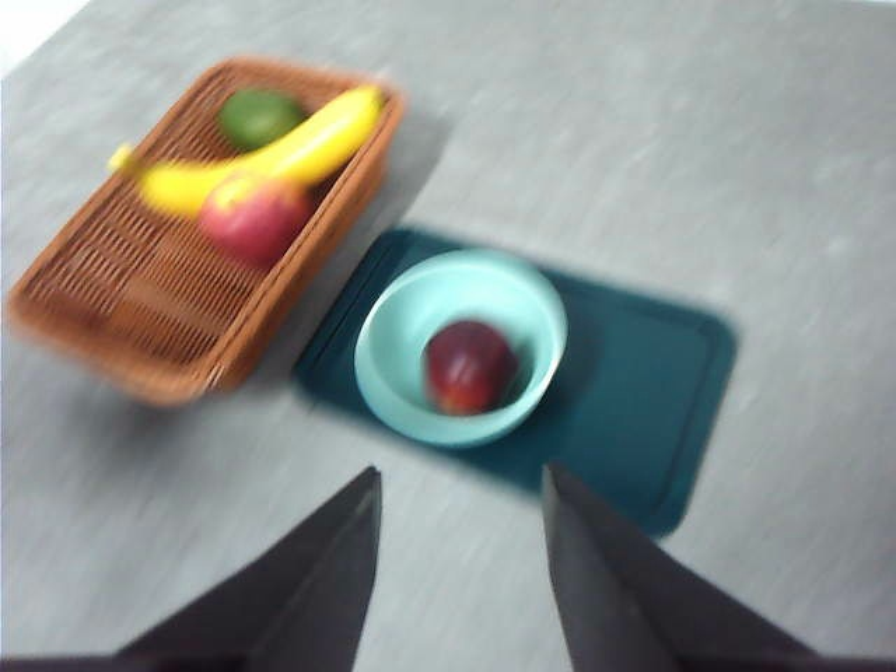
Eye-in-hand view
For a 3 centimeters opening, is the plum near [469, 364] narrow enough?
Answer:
No
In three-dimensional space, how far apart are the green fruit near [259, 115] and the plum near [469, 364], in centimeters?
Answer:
29.3
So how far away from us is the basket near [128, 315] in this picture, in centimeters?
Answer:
48.4
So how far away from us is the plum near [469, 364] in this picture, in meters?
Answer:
0.363
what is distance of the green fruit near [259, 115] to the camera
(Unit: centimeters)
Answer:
50.8
